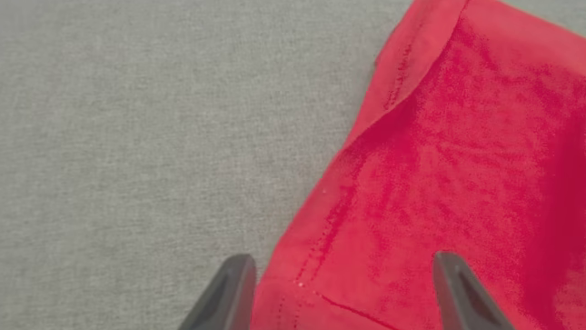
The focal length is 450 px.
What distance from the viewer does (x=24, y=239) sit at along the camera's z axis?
0.18m

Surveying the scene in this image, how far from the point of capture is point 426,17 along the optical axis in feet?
0.65

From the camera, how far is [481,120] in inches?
7.18

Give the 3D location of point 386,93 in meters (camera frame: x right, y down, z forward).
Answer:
(0.040, -0.031, 0.192)

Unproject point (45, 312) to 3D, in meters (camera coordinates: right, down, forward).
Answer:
(-0.084, 0.050, 0.156)

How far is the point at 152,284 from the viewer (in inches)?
6.31

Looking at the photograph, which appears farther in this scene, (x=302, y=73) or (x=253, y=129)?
(x=302, y=73)

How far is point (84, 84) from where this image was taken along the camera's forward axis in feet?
0.77

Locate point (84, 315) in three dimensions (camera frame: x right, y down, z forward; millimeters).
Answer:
(-70, 51, 154)

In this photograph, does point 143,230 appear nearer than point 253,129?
Yes

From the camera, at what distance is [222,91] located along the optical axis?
0.737 ft

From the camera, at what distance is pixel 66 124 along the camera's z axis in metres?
0.21

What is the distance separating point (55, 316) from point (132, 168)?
66mm

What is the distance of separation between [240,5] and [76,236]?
6.52 inches

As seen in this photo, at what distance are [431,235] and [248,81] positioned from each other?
11.9 cm

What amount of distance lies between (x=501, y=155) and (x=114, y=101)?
0.574 ft

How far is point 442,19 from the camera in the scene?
0.20m

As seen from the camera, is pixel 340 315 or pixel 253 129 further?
pixel 253 129

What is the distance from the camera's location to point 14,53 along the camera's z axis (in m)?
0.26

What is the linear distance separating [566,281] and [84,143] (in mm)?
202

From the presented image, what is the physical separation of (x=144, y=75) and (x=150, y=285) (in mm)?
116

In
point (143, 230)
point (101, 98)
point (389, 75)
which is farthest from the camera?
point (101, 98)

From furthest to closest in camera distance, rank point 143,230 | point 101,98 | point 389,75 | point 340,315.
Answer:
point 101,98 → point 389,75 → point 143,230 → point 340,315
